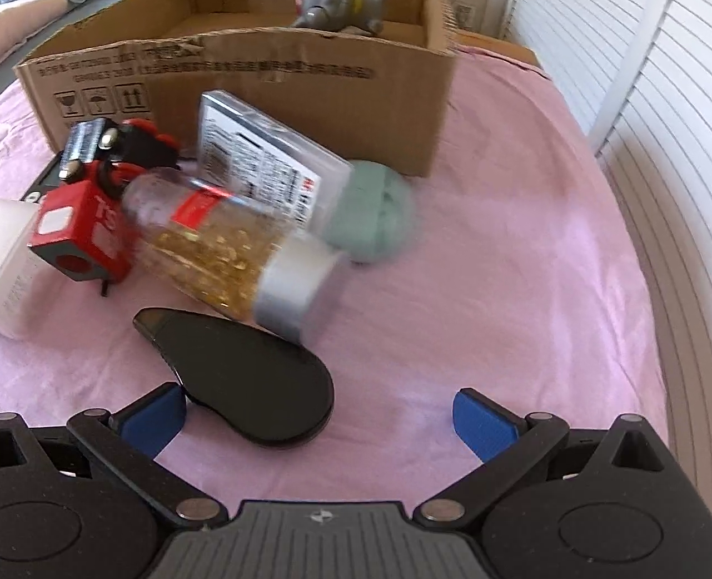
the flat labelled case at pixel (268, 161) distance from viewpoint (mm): 164
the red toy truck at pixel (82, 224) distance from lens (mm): 135
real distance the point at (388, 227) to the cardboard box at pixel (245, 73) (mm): 100
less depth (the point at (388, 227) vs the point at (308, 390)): point at (308, 390)
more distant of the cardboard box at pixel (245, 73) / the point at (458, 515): cardboard box at pixel (245, 73)
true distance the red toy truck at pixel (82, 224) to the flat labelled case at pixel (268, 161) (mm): 81
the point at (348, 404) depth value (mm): 153
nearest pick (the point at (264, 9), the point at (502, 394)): point at (502, 394)
